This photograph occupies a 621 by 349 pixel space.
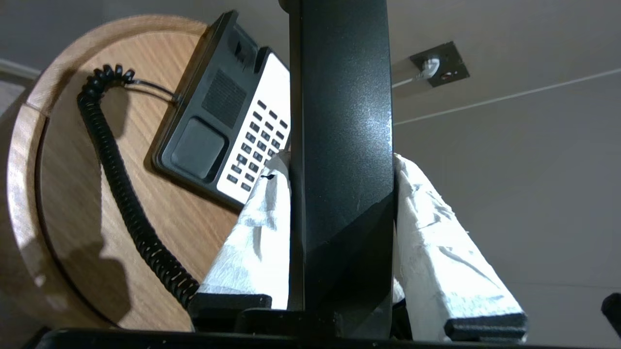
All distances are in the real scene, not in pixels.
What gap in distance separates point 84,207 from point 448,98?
34.44 inches

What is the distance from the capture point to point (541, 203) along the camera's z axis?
2.555 feet

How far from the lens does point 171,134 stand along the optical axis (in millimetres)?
318

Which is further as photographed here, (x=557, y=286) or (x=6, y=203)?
(x=557, y=286)

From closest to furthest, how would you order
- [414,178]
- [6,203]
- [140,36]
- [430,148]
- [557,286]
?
[414,178]
[6,203]
[140,36]
[557,286]
[430,148]

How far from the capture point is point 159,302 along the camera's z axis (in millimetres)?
311

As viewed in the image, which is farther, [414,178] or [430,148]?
[430,148]

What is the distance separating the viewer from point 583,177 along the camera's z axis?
0.740 meters

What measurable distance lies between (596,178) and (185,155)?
2.886 feet

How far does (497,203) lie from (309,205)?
89.5cm

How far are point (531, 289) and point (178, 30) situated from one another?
2.939 feet

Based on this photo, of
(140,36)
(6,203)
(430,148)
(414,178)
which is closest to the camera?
(414,178)

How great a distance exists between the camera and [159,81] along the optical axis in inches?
13.40

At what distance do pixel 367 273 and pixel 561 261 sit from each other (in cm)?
86.2

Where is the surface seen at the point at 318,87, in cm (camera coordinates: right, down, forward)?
(0.1, -2.7, 9.6)

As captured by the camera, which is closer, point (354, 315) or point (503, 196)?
point (354, 315)

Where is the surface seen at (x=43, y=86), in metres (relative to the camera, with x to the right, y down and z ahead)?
(-0.222, -0.075, 0.256)

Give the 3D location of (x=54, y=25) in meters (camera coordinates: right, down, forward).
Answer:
(-0.422, -0.246, 0.507)

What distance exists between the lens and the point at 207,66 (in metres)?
0.344

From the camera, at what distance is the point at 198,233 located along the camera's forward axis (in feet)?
1.177

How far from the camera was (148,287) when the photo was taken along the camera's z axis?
0.305 metres

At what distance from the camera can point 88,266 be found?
26.7 cm

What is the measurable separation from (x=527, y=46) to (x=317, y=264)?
30.15 inches
